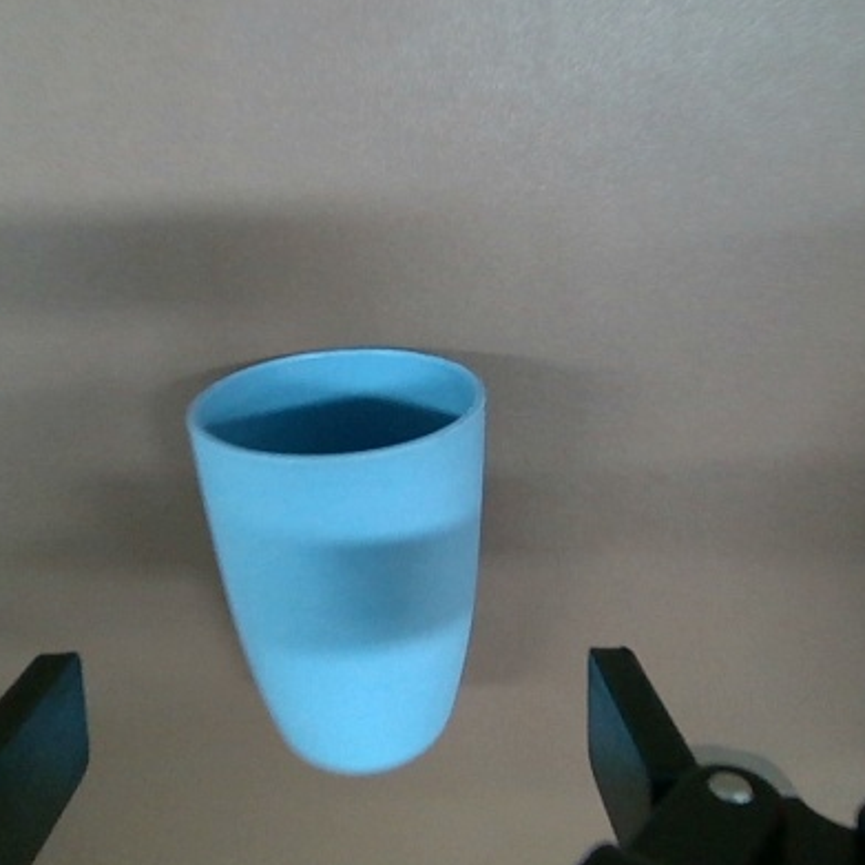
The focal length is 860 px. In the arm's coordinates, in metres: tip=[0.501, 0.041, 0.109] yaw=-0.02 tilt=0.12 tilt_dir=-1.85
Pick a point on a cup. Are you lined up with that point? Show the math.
Cup: pixel (357, 618)
Going straight down, the gripper lands at: (356, 547)
Error right in the picture: about -0.001 m
Error up in the picture: about -0.022 m
Picture right, in the arm's axes = (cos(yaw), sin(yaw)) = (cos(-0.02), sin(-0.02)) = (1.000, -0.020)
Picture up, in the arm's axes = (-sin(yaw), cos(yaw)) = (0.020, 1.000)
Move = error right * picture right + error up * picture up = -0.001 * (1.000, -0.020) + (-0.022) * (0.020, 1.000) = (-0.001, -0.022) m
Target = tip + move = (0.501, 0.041) + (-0.001, -0.022) = (0.500, 0.019) m
Length of the move = sqrt((-0.001)^2 + (-0.022)^2) = 0.022 m
Lined up (within 0.02 m)? 0.022 >= 0.02, so no
